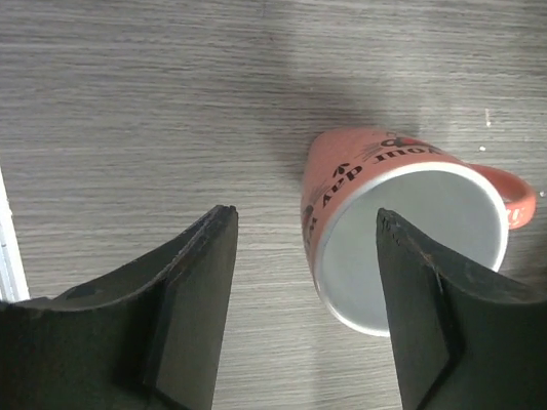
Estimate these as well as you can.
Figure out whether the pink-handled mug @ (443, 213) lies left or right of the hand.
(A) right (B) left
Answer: (A) right
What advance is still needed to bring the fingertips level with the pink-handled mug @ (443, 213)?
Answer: 6 millimetres.
